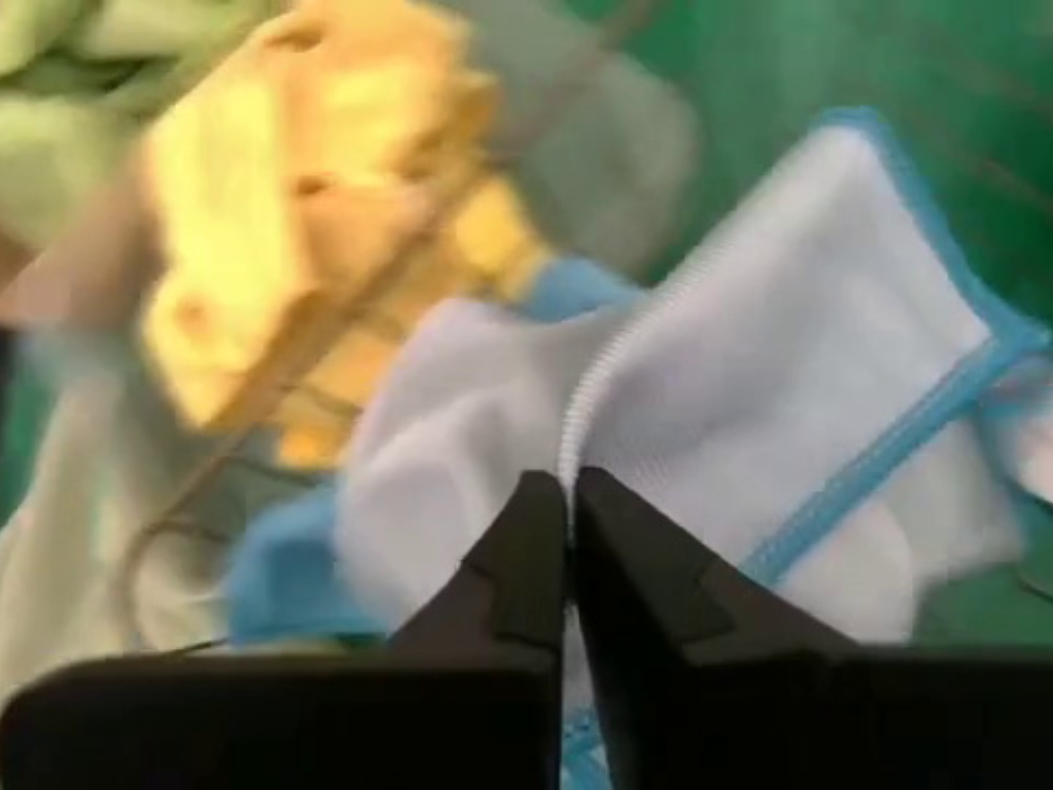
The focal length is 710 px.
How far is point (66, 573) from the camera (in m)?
0.345
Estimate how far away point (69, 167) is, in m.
0.343
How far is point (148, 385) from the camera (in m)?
0.359
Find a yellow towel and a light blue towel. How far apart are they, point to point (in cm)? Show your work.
Yellow towel: pixel (308, 154), depth ≈ 23.9 cm
Light blue towel: pixel (288, 593), depth ≈ 22.1 cm
Difference across the image ≈ 14.3 cm
Depth difference = 23.9 - 22.1 = 1.8 cm
Distance = √(difference across the image² + depth difference²) = √(14.3² + 1.8²) = 14.4 cm
